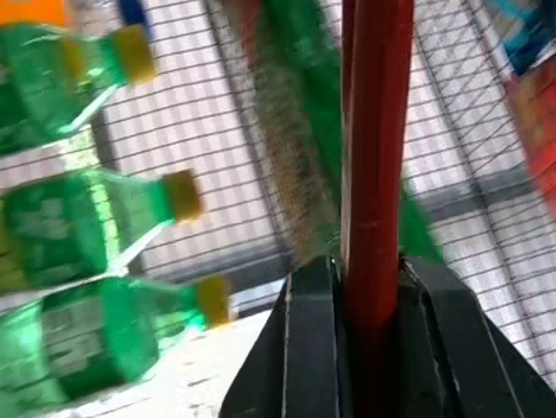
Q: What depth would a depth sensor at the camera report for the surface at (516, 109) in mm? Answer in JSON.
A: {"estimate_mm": 325}
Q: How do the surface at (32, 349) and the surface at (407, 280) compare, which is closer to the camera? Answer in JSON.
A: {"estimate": "surface at (407, 280)"}
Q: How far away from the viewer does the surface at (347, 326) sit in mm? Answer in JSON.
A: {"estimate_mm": 75}
